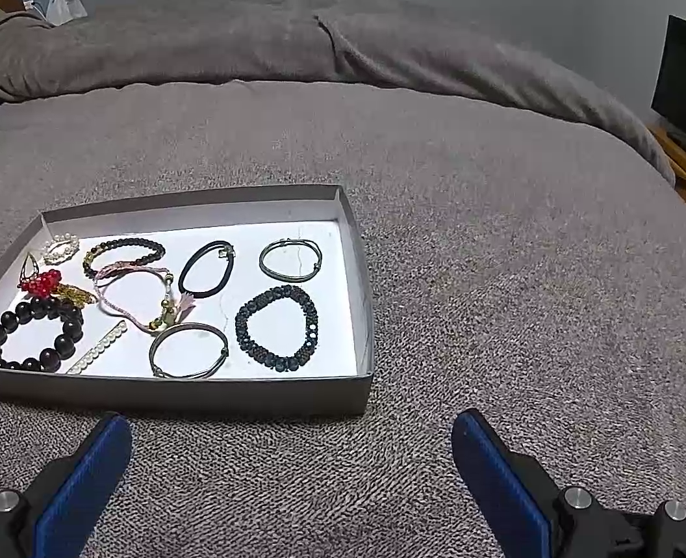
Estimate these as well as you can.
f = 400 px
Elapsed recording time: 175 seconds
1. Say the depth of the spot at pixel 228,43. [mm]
690 mm
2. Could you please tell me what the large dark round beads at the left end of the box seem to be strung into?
They seem to be strung into a chunky bracelet made of shiny, round black beads.
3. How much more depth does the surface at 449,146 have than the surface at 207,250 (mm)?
194 mm
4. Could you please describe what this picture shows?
The picture shows a shallow grey box of bracelets and small accessories resting on a grey blanket, with a gripper's two blue-padded fingers at the bottom edge.
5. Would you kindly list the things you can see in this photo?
I can see a shallow grey box holding several bracelets and other small accessories, a grey blanket, two gripper fingers with blue pads, and part of a dark screen-like object in the background.
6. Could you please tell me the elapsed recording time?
The elapsed recording time is 175 seconds.
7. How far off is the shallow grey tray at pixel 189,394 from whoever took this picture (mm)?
183 mm
